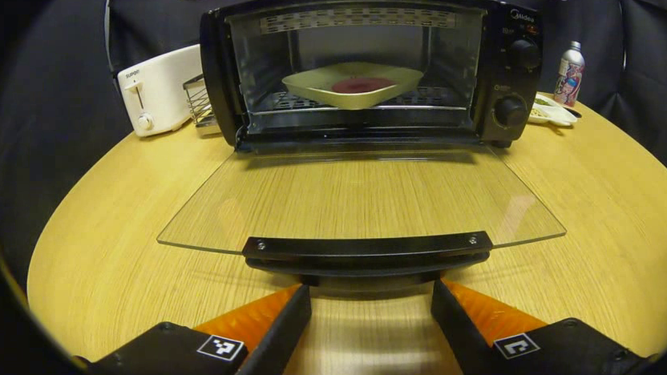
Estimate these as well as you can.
Query: Say the depth of the point at (548, 326). (in inches) Round it.
Result: 2 inches or so.
Query: Say the depth of the electric oven at (368, 66). (in inches) Round it.
Result: 12 inches or so.
Query: Say the depth of the point at (378, 209). (in inches) Round it.
Result: 8 inches or so.
Query: Say the depth of the door handle at (366, 248). (in inches) Round it.
Result: 5 inches or so.
Query: Say the depth of the point at (317, 324). (in inches) Round it.
Result: 5 inches or so.
Query: Say the depth of the point at (280, 61). (in inches) Round it.
Result: 13 inches or so.
